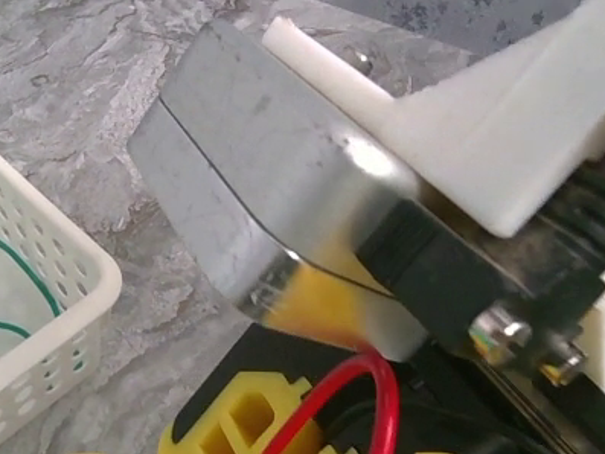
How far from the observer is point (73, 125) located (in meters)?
0.398

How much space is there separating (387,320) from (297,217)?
23 mm

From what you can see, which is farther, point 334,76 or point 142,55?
point 142,55

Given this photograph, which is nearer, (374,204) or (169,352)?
(374,204)

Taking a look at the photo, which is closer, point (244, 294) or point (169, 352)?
point (244, 294)

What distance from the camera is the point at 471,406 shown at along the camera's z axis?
0.333 feet

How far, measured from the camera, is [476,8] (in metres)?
0.631

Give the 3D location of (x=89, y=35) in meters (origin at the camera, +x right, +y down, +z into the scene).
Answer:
(-0.168, -0.150, 0.465)

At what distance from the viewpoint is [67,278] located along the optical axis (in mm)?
262

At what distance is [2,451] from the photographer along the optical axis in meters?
0.254

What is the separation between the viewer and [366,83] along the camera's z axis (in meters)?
0.074

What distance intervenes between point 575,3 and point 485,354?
63.6cm

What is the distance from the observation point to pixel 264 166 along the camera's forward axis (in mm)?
66

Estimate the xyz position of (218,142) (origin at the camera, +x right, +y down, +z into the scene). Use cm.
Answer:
(-1.0, -1.0, 7.2)

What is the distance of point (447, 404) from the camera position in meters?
0.103

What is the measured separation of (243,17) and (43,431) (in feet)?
1.280

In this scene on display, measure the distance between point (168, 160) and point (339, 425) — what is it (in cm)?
6.6

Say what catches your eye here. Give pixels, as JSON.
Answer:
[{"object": "red cable", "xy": [380, 416]}]
